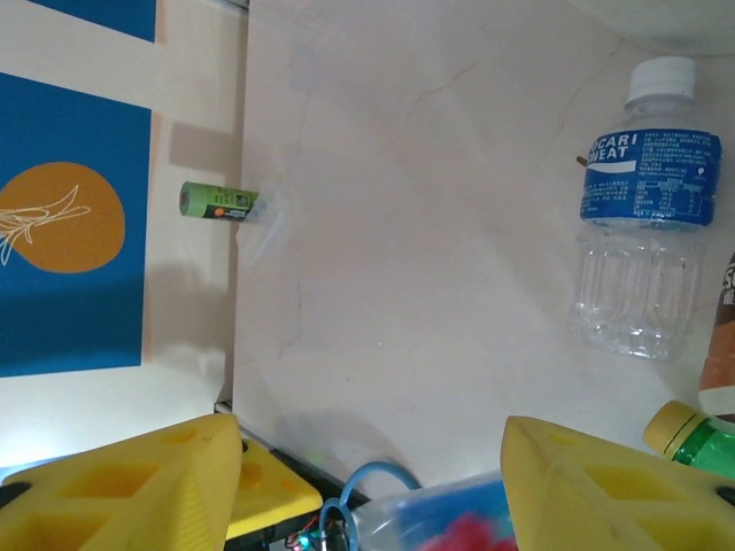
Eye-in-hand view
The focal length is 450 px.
1. Camera distance of the point at (628, 26)? (in millimetres)
Depth: 244 millimetres.
2. Camera distance of the point at (368, 292)? (in millimetres)
Depth: 486 millimetres.
3. Camera distance of the point at (659, 316)? (in millimetres)
Depth: 234 millimetres.
4. Camera distance of the point at (201, 355)? (in millimetres)
Depth: 785 millimetres.
5. Camera distance of the point at (598, 412)? (in millimetres)
Depth: 298 millimetres.
